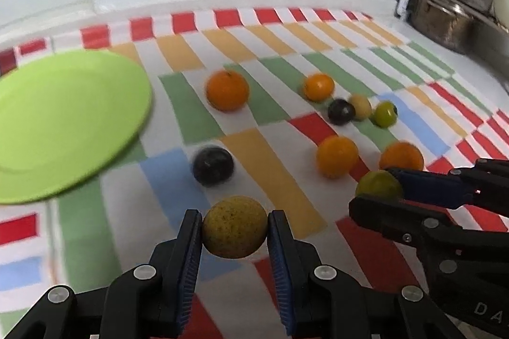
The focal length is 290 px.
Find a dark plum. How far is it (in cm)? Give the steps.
Pixel: (213, 165)
Endpoints: (192, 166), (234, 166)
Apparent size = 234 − 192 = 42 px
Real size ≈ 2.9 cm
Depth = focal length × real size ÷ apparent size = 290 × 2.9 ÷ 42 = 20.0 cm
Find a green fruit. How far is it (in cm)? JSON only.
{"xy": [378, 186], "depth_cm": 15.0}
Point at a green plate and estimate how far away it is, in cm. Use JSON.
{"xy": [50, 125], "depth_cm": 23.5}
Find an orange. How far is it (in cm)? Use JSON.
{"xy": [402, 158], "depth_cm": 20.3}
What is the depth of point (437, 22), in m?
0.526
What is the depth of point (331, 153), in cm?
21.2
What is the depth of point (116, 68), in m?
0.289
